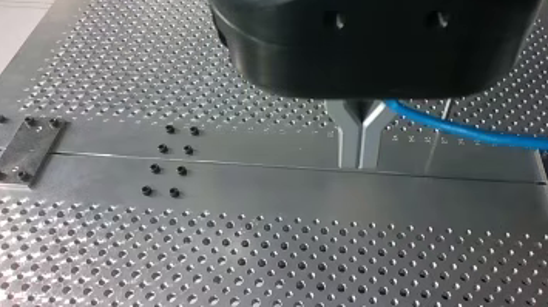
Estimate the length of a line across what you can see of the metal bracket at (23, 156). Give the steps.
Real span ≈ 9.0 cm
Endpoints: (8, 183), (44, 120)
Span in pixels = √((44 − 8)² + (183 − 120)²) = 73 px
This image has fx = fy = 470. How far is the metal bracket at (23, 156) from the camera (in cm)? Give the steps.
Distance from the camera = focal length × real span / span in pixels = 470 × 9.0 / 73 = 57.9 cm
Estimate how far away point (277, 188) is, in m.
0.524
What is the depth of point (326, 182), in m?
0.531
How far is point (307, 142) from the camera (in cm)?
56.8
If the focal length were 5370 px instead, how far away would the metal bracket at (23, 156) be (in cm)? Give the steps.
Distance from the camera = focal length × real span / span in pixels = 5370 × 9.0 / 73 = 662.1 cm
